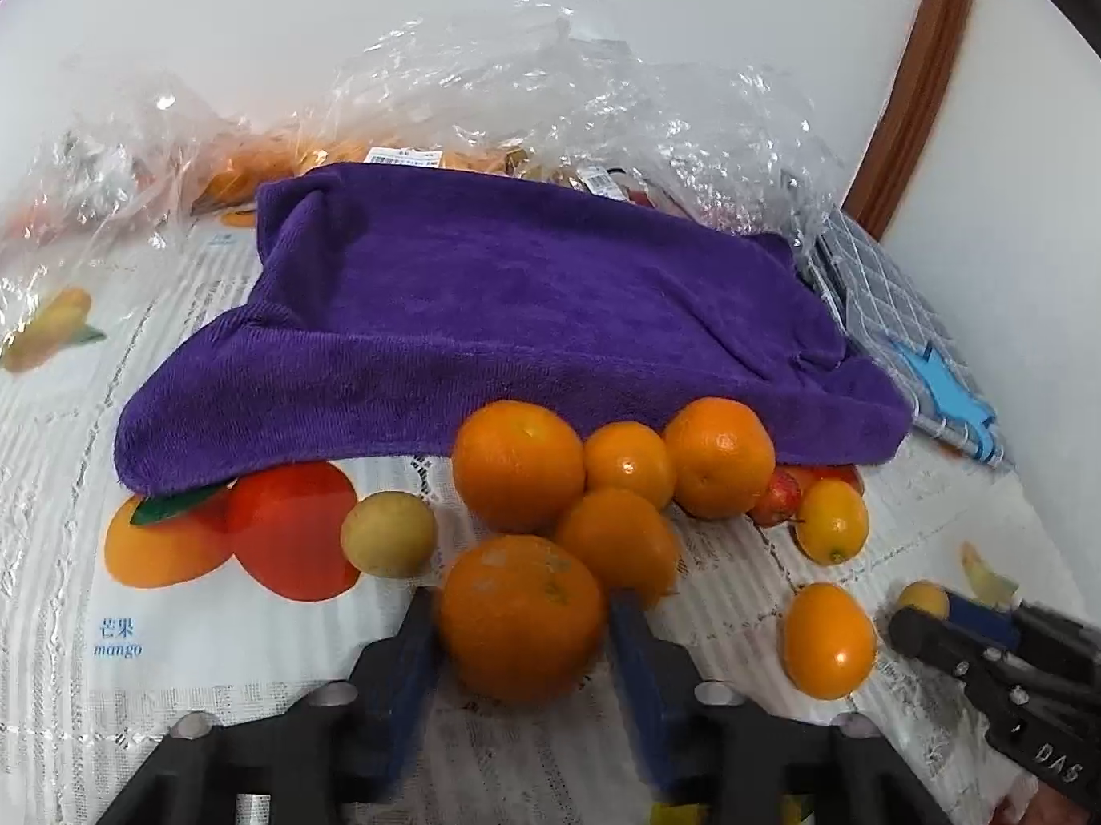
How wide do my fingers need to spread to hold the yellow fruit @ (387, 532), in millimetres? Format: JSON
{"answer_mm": 26}
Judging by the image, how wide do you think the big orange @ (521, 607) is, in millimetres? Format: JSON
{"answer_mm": 38}
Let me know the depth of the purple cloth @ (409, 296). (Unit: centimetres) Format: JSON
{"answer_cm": 21.8}
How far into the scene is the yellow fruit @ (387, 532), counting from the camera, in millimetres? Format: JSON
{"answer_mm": 122}
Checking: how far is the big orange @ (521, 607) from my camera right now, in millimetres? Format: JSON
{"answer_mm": 101}
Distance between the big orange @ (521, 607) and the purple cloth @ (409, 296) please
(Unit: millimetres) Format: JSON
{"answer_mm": 170}
